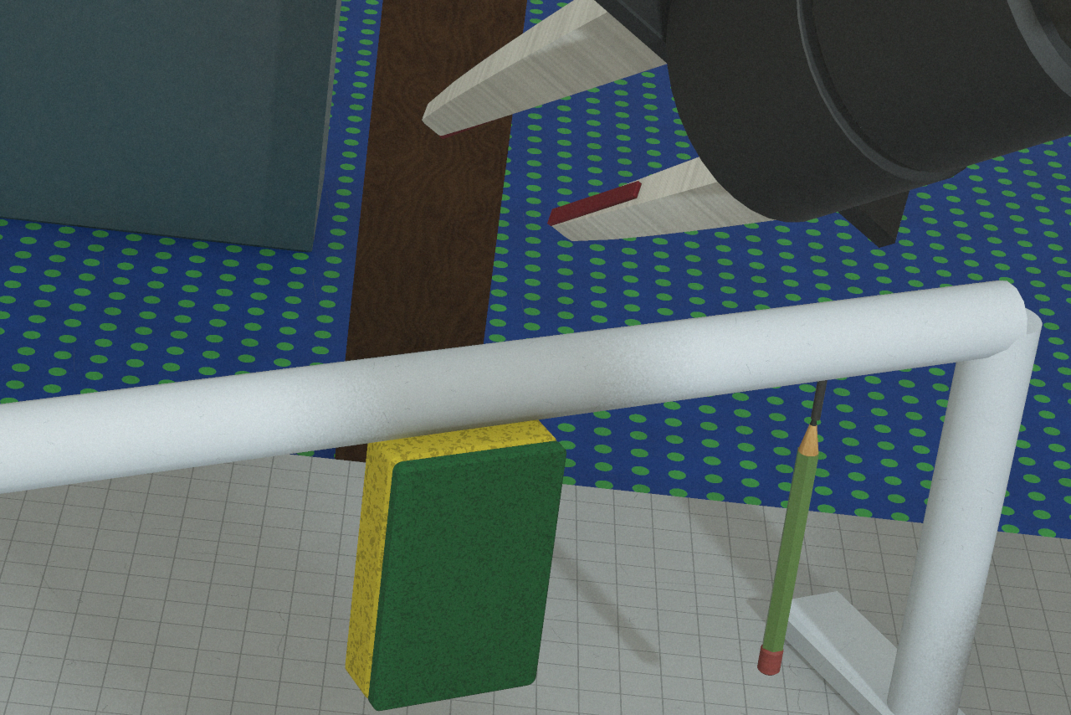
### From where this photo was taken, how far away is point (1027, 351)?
around 1.040 m

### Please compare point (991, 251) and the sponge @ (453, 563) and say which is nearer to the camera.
the sponge @ (453, 563)

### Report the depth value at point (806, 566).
around 1.220 m

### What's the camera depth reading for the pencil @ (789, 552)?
around 1.047 m

